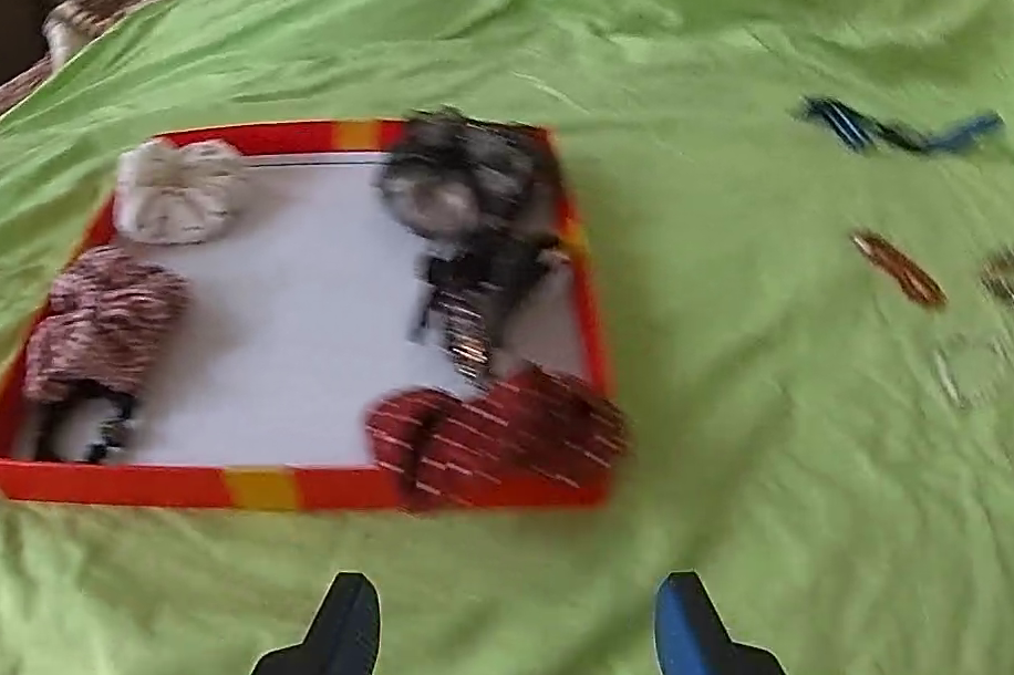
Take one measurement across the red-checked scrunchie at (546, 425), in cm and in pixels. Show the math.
Real span ≈ 8.2 cm
Opposite edges: (373, 455), (621, 416)
Apparent span = √((621 − 373)² + (455 − 416)²) = 251 px
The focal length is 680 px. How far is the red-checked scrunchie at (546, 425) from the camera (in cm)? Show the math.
Distance = focal length × real span / apparent span = 680 × 8.2 / 251 = 22.2 cm
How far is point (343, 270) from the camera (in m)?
0.33
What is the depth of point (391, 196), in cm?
33.7
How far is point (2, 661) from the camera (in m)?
0.19
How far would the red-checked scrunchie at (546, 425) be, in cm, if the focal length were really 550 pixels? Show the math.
Distance = focal length × real span / apparent span = 550 × 8.2 / 251 = 18.0 cm
